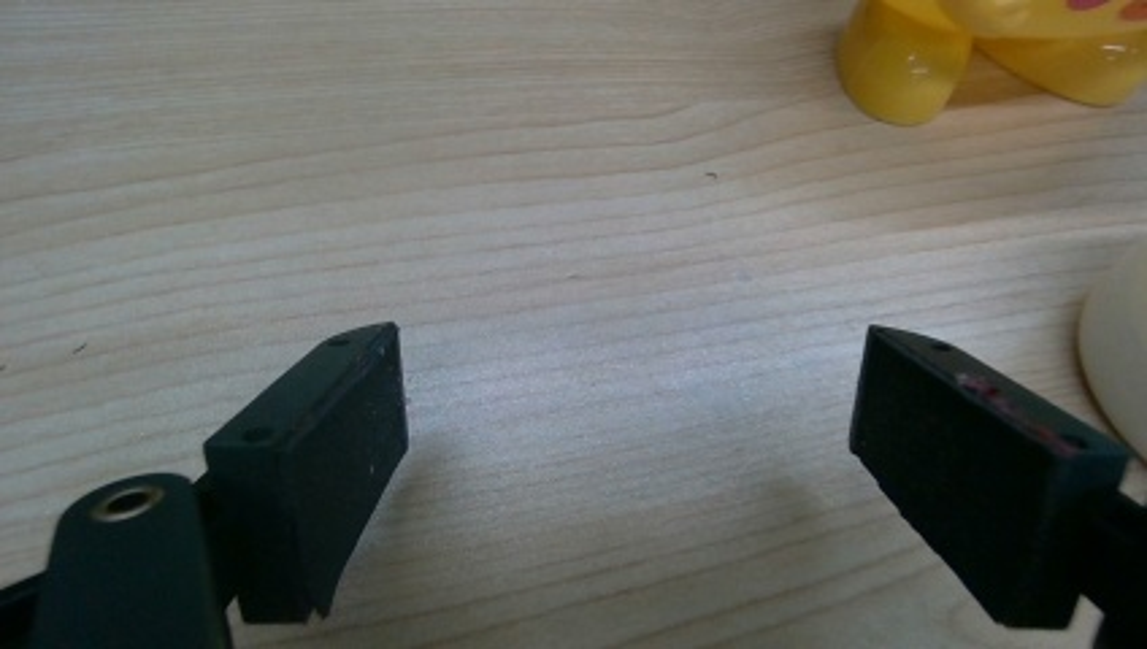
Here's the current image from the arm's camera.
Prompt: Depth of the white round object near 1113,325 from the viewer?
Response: Its depth is about 12.2 cm.

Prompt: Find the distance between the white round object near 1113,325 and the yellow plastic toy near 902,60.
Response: The distance is about 8.0 cm.

